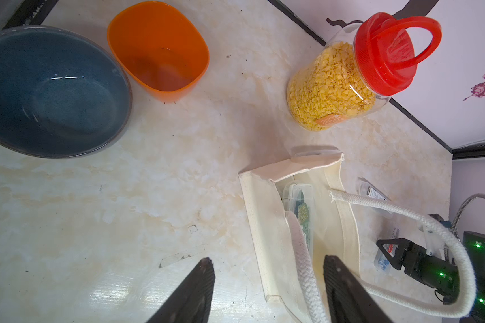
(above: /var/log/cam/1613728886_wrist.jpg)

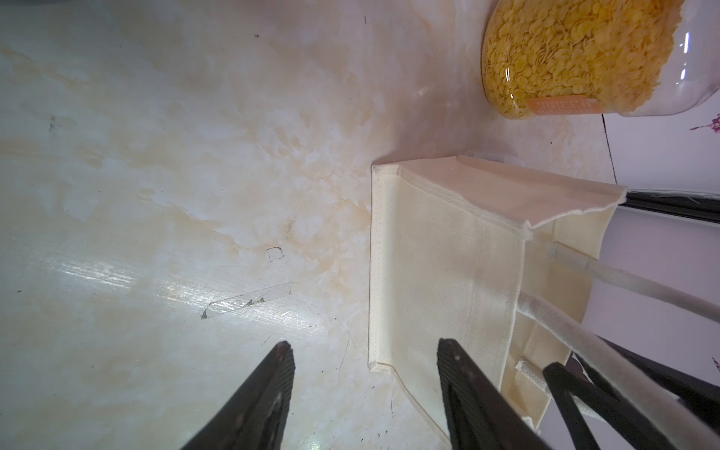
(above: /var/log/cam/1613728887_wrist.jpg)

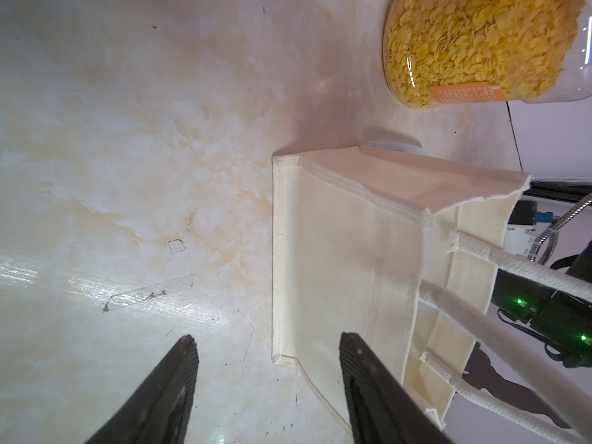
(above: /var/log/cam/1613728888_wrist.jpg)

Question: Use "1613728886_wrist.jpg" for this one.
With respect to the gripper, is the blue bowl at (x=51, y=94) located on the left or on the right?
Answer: Left.

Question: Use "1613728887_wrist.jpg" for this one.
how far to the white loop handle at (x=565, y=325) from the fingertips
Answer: 9.8 centimeters.

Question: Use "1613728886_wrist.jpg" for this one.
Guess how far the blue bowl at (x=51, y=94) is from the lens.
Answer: 25.2 centimeters.

